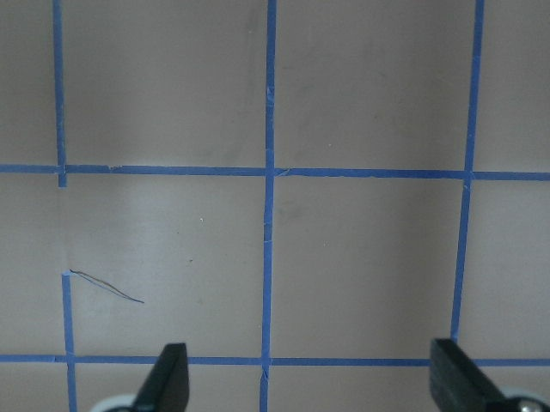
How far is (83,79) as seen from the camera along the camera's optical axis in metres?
0.459

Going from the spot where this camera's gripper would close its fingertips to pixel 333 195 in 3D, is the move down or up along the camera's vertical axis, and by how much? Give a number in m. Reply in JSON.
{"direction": "up", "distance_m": 0.071}

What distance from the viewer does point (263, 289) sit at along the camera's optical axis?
0.494 meters

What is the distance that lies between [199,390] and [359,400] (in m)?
0.206

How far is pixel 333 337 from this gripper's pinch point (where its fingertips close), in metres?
0.365

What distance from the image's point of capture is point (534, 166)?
479 millimetres

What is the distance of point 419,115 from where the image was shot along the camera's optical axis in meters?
0.469

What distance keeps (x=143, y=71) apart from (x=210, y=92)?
79 millimetres

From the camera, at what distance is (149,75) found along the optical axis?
0.459 metres

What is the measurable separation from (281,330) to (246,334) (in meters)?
0.045

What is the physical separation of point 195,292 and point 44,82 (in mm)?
302

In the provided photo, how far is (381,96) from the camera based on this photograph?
18.33 inches

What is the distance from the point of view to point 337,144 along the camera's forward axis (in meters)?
0.472

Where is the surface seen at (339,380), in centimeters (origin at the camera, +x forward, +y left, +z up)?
(51.2, -8.0, -22.4)

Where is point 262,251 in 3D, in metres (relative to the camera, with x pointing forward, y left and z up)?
(0.488, 0.017, -0.056)

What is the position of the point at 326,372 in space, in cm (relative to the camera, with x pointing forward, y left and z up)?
(51.0, -6.3, -21.2)

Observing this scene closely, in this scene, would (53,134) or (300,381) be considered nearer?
(53,134)

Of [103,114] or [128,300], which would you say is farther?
[128,300]

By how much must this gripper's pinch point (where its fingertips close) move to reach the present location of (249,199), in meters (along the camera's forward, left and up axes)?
(0.319, 0.044, 0.065)

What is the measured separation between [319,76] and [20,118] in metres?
0.351

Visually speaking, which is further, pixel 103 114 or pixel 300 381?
pixel 300 381

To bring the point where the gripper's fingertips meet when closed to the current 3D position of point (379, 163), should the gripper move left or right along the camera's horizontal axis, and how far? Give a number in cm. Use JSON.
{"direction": "right", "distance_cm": 11.0}

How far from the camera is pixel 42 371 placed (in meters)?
0.505

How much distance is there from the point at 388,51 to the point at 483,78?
11.7 cm

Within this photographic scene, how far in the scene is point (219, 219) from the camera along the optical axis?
0.482 m
